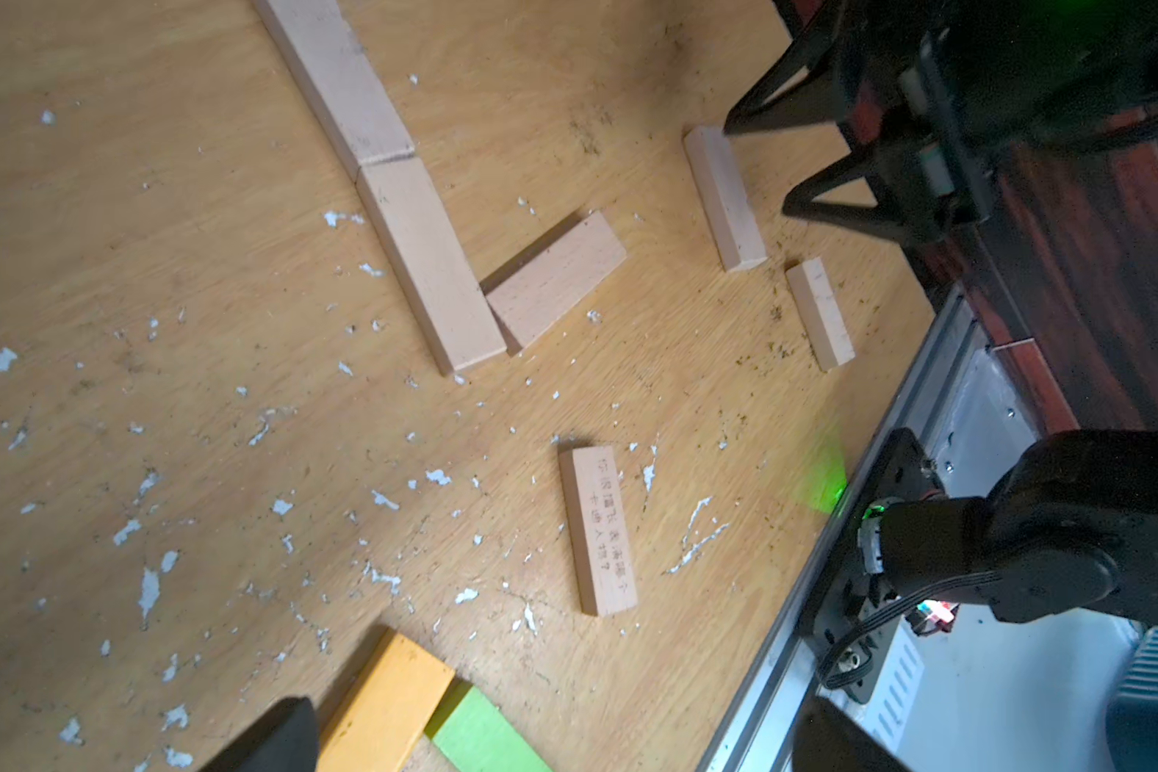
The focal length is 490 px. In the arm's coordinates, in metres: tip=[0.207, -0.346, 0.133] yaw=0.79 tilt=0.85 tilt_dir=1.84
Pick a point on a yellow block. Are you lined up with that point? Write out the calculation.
Yellow block: pixel (380, 734)
Going straight down, the gripper lands at: (403, 649)
Error right in the image: about -0.006 m
Error up in the image: about -0.027 m
Image right, in the arm's axes = (cos(yaw), sin(yaw)) = (cos(0.79), sin(0.79)) = (0.704, 0.710)
Image up, in the arm's axes = (-sin(yaw), cos(yaw)) = (-0.710, 0.704)
Move = error right * image right + error up * image up = -0.006 * (0.704, 0.710) + (-0.027) * (-0.710, 0.704) = (0.015, -0.023) m
New position = tip + move = (0.207, -0.346) + (0.015, -0.023) = (0.222, -0.369) m
Distance to move = sqrt(0.015^2 + (-0.023)^2) = 0.027 m
Lined up (within 0.02 m)? 0.027 >= 0.02, so no
